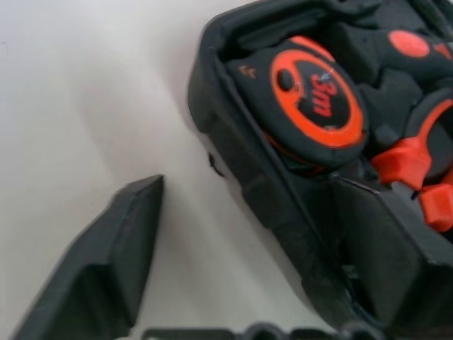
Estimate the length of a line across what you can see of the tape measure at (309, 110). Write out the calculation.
Actual span ≈ 5.2 cm
Edge pixels: (272, 47), (342, 165)
Apparent span = √((342 - 272)² + (165 - 47)²) = 137 px
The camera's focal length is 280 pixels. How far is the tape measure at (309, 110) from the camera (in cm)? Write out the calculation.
Distance from the camera = focal length · actual span / apparent span = 280 · 5.2 / 137 = 10.6 cm
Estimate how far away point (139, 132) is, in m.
0.107
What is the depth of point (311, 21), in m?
0.129
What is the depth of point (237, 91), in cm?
9.5
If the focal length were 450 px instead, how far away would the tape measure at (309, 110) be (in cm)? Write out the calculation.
Distance from the camera = focal length · actual span / apparent span = 450 · 5.2 / 137 = 17.1 cm
